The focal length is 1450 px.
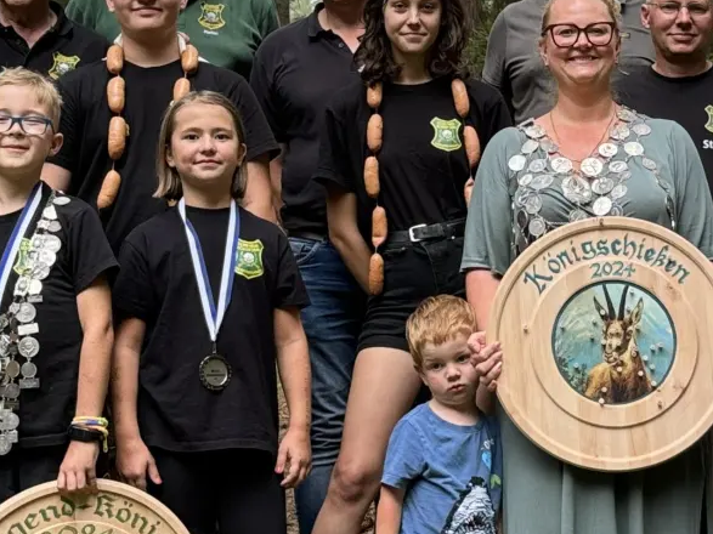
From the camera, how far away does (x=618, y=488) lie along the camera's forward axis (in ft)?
14.6

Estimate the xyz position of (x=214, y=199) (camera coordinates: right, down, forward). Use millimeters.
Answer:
(-443, -213, 4718)

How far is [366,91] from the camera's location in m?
5.11

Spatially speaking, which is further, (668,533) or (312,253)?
(312,253)

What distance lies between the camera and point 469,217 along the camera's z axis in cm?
469

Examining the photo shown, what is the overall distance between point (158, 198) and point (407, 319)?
92cm

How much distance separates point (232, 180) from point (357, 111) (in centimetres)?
59

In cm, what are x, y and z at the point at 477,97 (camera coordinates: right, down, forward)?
(43, -60, 516)

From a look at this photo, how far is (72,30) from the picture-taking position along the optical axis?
5.69m

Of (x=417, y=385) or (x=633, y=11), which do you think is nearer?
(x=417, y=385)

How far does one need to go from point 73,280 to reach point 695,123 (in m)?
2.20

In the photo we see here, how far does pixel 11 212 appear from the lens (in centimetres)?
473

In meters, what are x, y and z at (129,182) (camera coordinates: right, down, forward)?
(-0.75, -0.28, 5.05)

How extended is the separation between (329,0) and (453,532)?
7.23 ft

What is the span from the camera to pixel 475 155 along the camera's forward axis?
16.6 feet

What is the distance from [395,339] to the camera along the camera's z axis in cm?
499

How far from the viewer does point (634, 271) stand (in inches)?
173

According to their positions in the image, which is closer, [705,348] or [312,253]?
[705,348]

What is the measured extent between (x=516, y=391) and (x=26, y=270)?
1553 millimetres

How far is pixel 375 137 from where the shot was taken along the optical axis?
503 cm

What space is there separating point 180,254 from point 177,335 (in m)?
0.26
